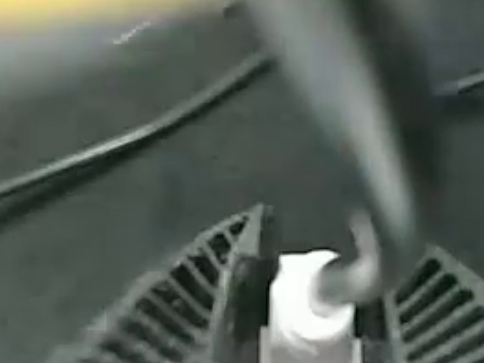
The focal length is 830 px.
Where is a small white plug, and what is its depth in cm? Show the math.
Position in the image: (312, 349)
Opposite edges: (259, 340), (362, 340)
Apparent span = 362 - 259 = 103 px
Physical span ≈ 1.5 cm
Distance = focal length * physical span / apparent span = 830 * 1.5 / 103 = 12.1 cm
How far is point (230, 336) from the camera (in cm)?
10.2
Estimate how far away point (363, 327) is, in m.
0.117
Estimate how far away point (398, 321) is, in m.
0.101
